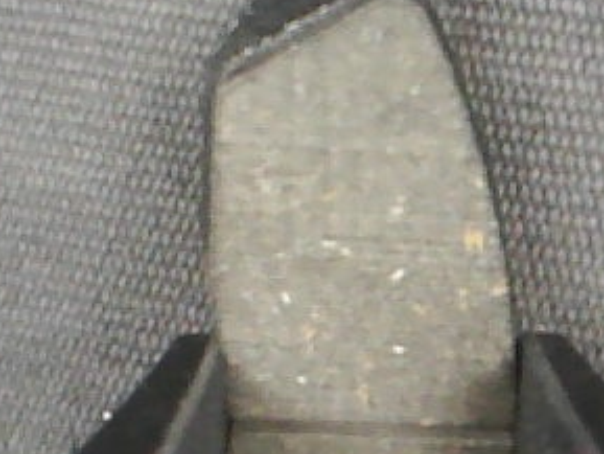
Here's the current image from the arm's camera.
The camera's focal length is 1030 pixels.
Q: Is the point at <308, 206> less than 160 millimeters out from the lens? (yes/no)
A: Yes
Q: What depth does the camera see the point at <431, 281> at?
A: 81 millimeters
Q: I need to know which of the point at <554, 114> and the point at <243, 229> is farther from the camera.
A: The point at <554, 114>
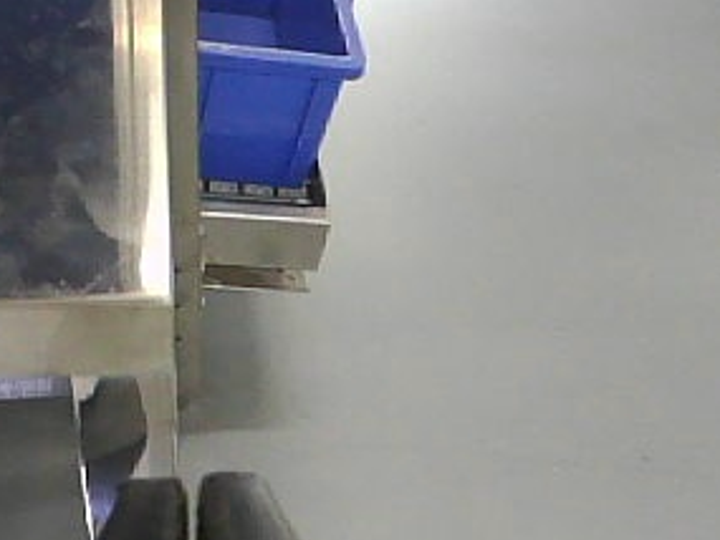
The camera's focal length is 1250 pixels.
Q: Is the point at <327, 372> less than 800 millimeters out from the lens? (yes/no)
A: No
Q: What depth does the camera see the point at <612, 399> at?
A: 1452 millimeters
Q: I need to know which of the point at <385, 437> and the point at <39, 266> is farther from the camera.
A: The point at <385, 437>
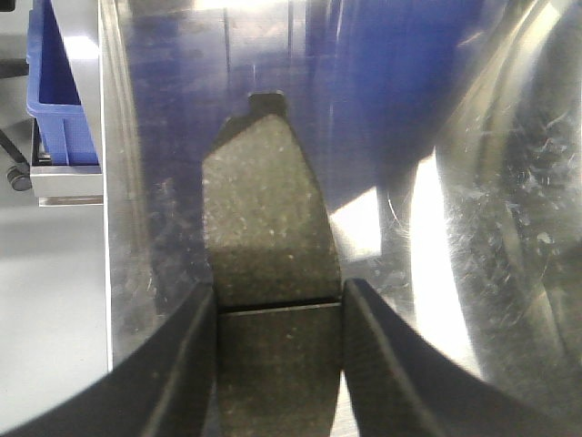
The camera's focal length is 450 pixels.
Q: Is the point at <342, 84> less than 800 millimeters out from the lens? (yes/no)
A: Yes
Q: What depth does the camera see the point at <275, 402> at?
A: 120 millimeters
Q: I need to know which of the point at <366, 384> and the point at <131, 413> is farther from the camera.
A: The point at <366, 384>
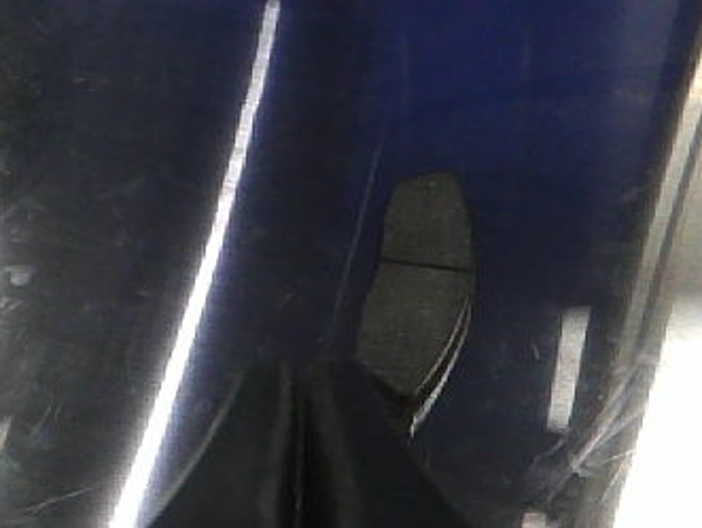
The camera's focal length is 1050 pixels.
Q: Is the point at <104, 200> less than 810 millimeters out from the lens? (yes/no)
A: Yes
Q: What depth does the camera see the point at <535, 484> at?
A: 335 millimeters
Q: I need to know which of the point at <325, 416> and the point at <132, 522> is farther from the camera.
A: The point at <132, 522>
